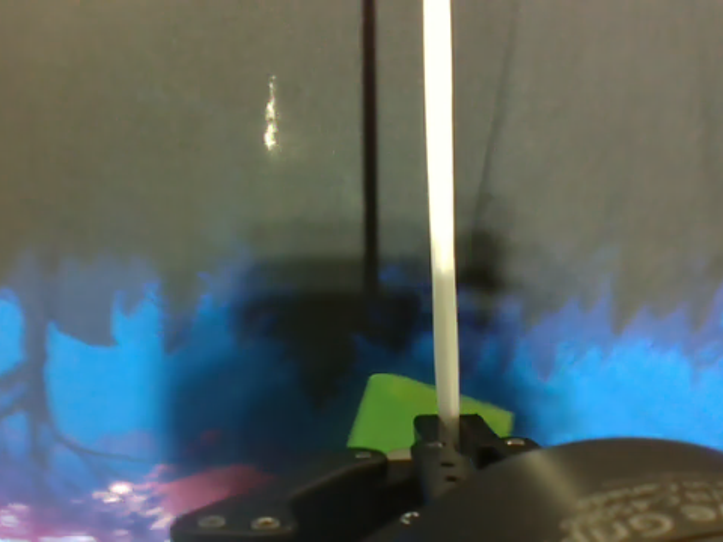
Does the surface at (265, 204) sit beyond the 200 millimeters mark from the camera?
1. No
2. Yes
2. Yes
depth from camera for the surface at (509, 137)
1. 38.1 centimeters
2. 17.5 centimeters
1. 38.1 centimeters
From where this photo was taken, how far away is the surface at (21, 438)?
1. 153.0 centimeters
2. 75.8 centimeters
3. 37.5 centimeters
3. 37.5 centimeters
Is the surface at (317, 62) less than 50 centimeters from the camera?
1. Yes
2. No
1. Yes
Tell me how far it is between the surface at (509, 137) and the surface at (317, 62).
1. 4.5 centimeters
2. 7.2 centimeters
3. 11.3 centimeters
3. 11.3 centimeters
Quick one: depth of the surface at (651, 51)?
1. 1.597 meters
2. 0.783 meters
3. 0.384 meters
3. 0.384 meters
